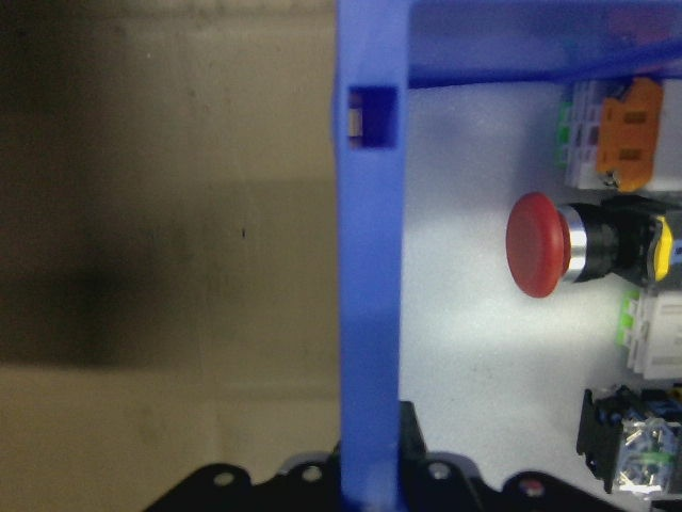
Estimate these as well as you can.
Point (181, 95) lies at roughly 304 millimetres from the camera.
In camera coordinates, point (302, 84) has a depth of 303 millimetres.
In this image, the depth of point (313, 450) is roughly 367 millimetres.
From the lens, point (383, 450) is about 102 millimetres away.
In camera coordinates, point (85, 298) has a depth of 335 millimetres.
